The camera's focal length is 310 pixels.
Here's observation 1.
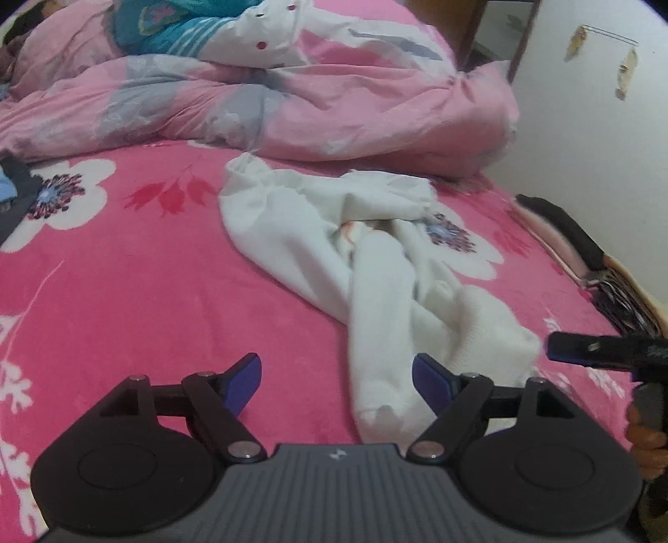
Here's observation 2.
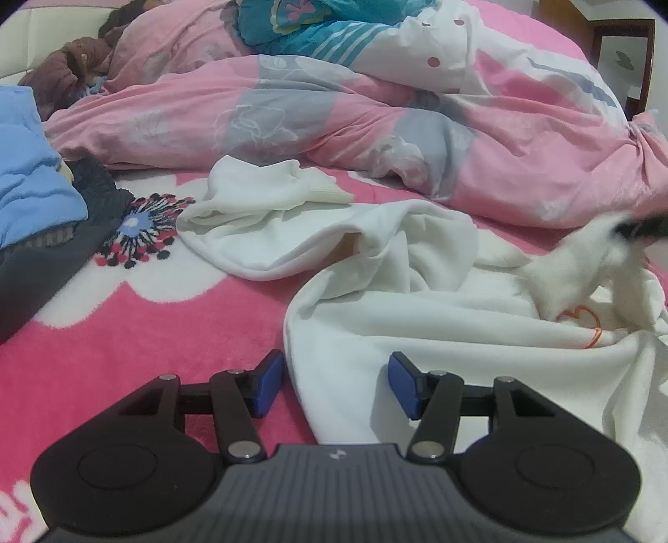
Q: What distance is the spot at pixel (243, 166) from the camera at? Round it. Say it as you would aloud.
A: eleven inches
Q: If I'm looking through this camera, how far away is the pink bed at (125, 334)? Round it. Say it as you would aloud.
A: six inches
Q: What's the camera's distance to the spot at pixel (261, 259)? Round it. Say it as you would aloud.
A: nine inches
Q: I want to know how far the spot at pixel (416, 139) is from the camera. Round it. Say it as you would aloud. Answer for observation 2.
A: sixteen inches
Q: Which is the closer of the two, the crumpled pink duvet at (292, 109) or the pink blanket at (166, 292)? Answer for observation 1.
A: the pink blanket
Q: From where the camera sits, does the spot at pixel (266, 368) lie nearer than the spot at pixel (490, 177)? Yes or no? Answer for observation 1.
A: yes
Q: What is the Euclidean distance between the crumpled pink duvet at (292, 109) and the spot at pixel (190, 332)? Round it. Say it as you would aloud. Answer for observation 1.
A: twenty inches
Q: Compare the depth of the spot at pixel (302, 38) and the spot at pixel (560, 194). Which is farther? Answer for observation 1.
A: the spot at pixel (560, 194)
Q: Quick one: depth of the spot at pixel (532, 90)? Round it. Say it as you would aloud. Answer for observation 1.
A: fifty-seven inches
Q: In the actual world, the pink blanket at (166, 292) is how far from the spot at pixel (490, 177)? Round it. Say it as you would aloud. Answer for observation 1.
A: eighty-seven inches
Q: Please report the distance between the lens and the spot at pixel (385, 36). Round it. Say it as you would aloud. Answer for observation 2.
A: seventeen inches
